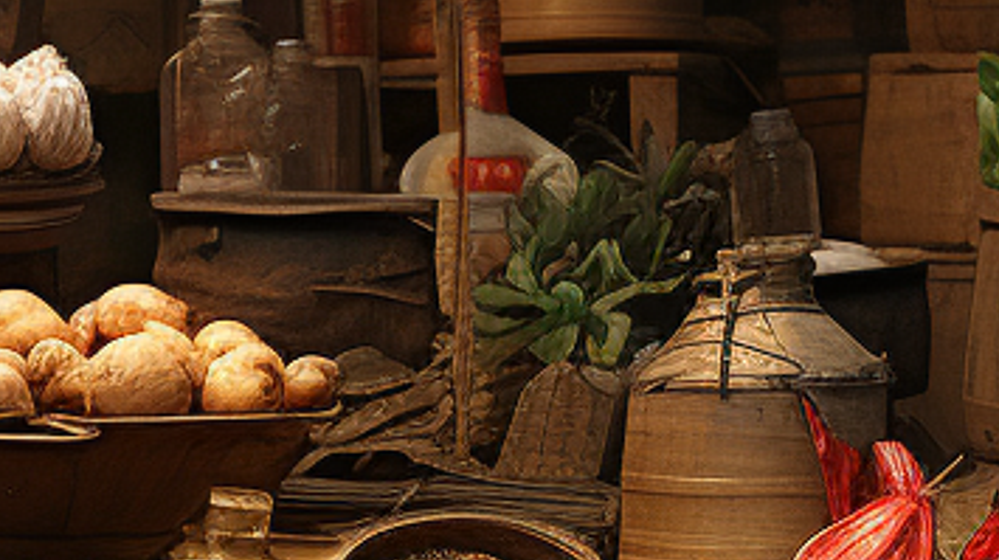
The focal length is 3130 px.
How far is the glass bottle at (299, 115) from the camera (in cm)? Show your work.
Edges: (301, 41), (302, 192)
Real size ≈ 26.3 cm
Size in pixels = sqrt((302 - 301)^2 + (192 - 41)^2) = 151 px
Distance from the camera = focal length * real size / size in pixels = 3130 * 26.3 / 151 = 545.2 cm
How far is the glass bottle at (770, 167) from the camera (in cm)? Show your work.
Edges: (768, 107), (777, 237)
Real size ≈ 24.6 cm
Size in pixels = sqrt((777 - 768)^2 + (237 - 107)^2) = 130 px
Distance from the camera = focal length * real size / size in pixels = 3130 * 24.6 / 130 = 592.3 cm
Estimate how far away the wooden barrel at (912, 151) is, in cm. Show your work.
Edges: (920, 54), (919, 247)
Real size ≈ 33.8 cm
Size in pixels = sqrt((920 - 919)^2 + (247 - 54)^2) = 193 px
Distance from the camera = focal length * real size / size in pixels = 3130 * 33.8 / 193 = 548.2 cm
